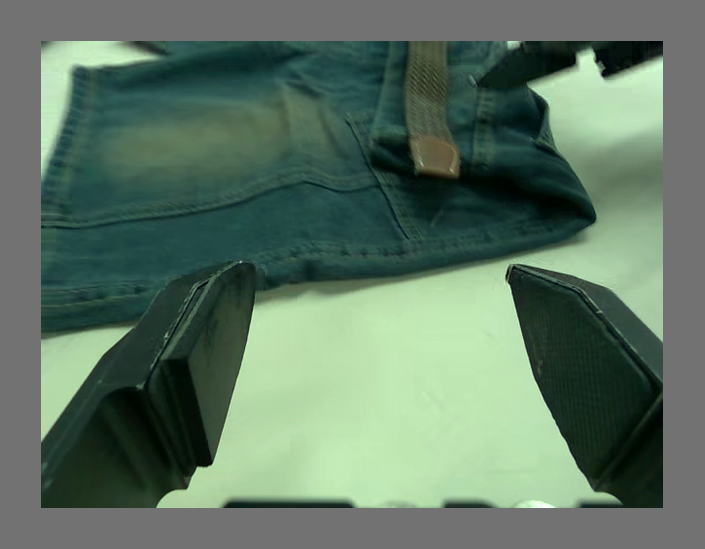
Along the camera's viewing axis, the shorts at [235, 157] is 26.0 cm out.
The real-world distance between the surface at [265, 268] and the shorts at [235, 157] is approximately 9.9 cm.
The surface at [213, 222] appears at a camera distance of 22.9 cm.
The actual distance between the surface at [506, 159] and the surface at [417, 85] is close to 8.9 cm.
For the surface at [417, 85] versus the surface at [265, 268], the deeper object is the surface at [417, 85].
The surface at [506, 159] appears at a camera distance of 23.7 cm.
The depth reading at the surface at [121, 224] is 22.4 cm.
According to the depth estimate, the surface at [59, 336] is 19.7 cm from the camera.
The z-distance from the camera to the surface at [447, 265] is 21.6 cm.
